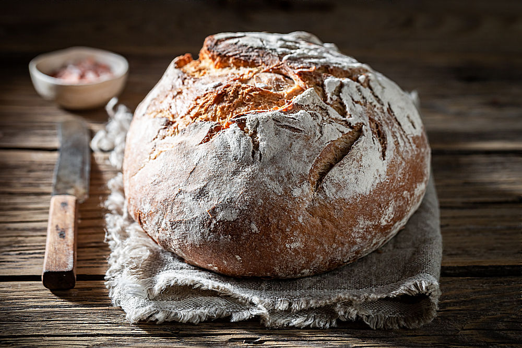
**I'd like to know the distance between the linen cloth located at column 271, row 301 and the wooden knife handle located at column 60, row 243.**
18 cm

**40 cm — is the small bowl located at column 78, row 90 closer than that to the camera? (Y/N)**
N

**What's the distance from my viewpoint to the golden brown crust located at column 274, row 158?**
60 cm

**Is point column 329, row 271 or is point column 42, row 133 the farther one from the camera?**
Point column 42, row 133

**If I'm looking through this camera, how far away is the wooden knife handle?**
64 cm

